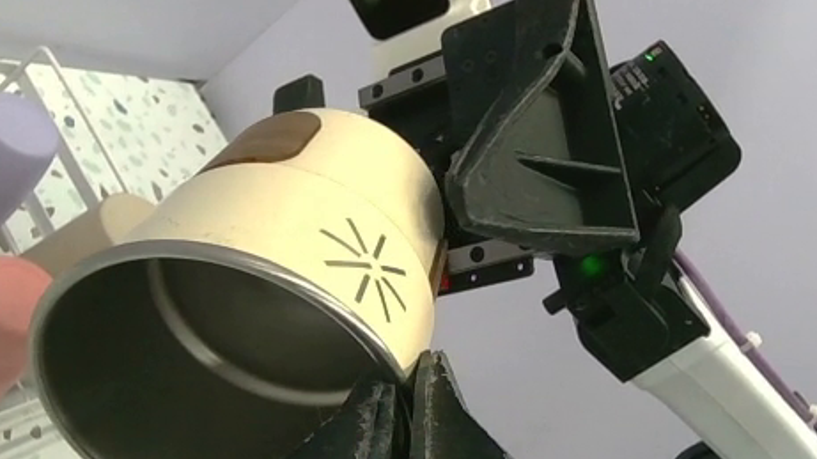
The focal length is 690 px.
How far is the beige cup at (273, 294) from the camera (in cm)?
15.9
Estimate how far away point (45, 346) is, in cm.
13.5
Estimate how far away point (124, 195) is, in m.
0.46
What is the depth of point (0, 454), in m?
0.48
